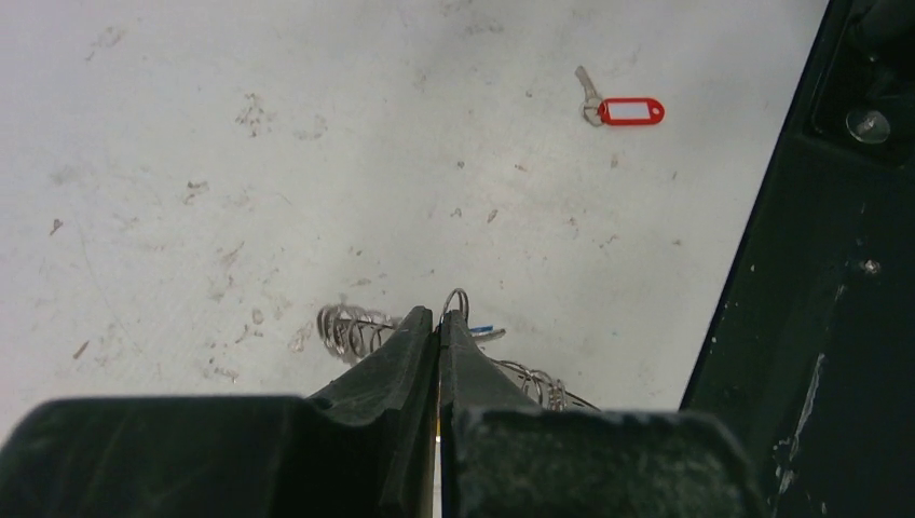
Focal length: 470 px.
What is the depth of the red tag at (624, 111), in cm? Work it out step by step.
Actual size ≈ 4.9 cm
Edge pixels: (598, 111), (664, 111)
Size in pixels = 664 - 598 = 66 px
Depth = focal length * actual size / size in pixels = 470 * 4.9 / 66 = 34.9 cm
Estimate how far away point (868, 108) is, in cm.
33.5
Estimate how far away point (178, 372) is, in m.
0.289
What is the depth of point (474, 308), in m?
0.300
